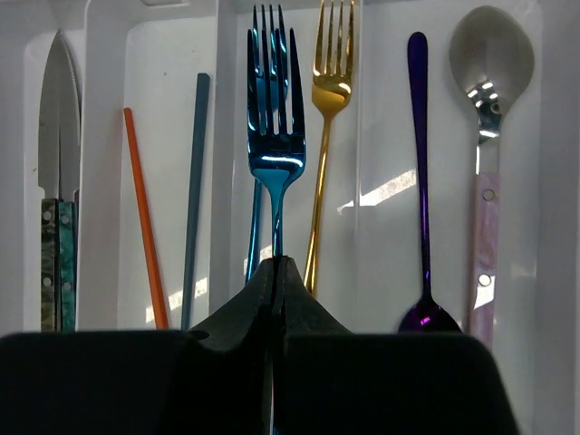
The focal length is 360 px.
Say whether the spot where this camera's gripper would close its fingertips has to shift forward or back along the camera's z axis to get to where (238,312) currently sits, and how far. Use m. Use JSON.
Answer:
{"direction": "back", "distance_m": 0.060}

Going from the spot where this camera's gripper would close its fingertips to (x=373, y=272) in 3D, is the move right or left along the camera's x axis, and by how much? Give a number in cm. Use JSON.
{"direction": "right", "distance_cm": 5.4}

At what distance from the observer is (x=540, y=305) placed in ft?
0.637

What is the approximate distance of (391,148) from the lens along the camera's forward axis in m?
0.211

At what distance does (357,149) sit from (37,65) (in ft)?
0.775

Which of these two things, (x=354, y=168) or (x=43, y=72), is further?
(x=43, y=72)

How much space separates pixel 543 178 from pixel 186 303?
22.3 centimetres

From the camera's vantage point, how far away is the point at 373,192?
0.696ft

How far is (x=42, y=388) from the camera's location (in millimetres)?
31

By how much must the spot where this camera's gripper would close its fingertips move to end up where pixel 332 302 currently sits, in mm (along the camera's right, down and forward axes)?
(29, 30, 66)

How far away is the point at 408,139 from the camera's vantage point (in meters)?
0.209

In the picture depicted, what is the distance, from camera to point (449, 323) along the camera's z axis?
7.91 inches

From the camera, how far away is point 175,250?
0.233 meters

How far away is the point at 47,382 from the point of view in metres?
0.031

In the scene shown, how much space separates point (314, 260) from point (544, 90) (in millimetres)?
161

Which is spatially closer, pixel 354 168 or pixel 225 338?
pixel 225 338

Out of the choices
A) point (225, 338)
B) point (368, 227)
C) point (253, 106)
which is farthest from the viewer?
point (368, 227)

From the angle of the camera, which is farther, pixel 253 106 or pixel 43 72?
pixel 43 72

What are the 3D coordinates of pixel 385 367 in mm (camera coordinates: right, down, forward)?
(8, 13, 32)

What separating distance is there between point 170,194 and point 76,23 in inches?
5.37

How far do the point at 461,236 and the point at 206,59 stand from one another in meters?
0.192

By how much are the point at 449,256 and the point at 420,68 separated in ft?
0.359

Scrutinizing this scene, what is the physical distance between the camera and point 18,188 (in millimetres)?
256

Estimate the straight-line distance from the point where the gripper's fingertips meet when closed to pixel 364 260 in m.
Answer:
0.080

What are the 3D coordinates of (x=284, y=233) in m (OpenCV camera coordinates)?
(-0.005, 0.008, 0.221)

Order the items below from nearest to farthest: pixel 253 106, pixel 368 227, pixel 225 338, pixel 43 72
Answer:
pixel 225 338, pixel 253 106, pixel 368 227, pixel 43 72

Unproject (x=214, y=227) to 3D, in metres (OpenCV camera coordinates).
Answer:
(-0.049, 0.004, 0.225)
